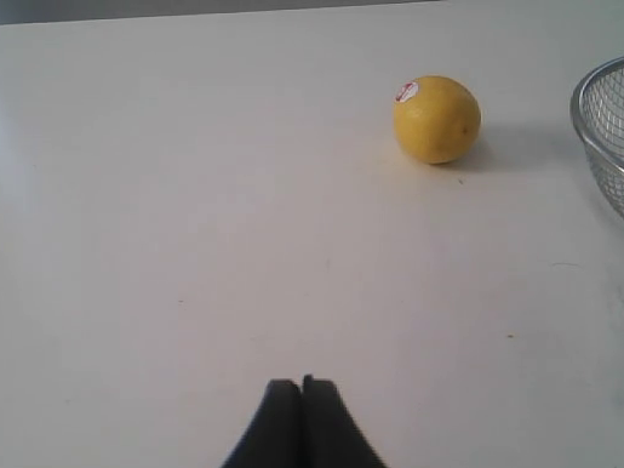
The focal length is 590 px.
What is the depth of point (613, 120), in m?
0.393
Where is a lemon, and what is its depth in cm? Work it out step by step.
Pixel: (436, 119)
Edge pixels: (436, 75), (436, 164)
Size in the image = 164 - 75 = 89 px
Actual size ≈ 5.7 cm
Depth = focal length × actual size / size in the image = 590 × 5.7 / 89 = 37.8 cm
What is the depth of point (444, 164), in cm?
41.7
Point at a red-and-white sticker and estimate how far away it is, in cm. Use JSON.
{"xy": [406, 91], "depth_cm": 39.9}
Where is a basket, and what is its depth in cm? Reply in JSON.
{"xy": [622, 135], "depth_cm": 39.9}
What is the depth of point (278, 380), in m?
0.275
